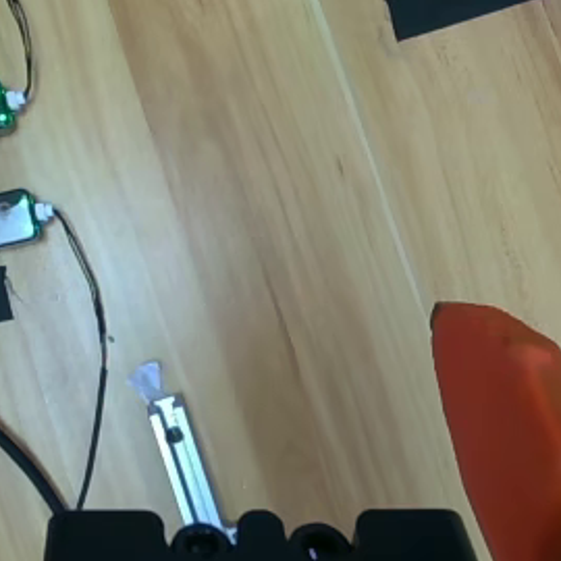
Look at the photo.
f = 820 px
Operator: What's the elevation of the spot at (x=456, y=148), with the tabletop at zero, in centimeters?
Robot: About 0.0 centimetres
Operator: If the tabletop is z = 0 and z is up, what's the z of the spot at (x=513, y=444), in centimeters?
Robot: About 25.0 centimetres
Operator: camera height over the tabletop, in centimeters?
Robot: About 36.8 centimetres
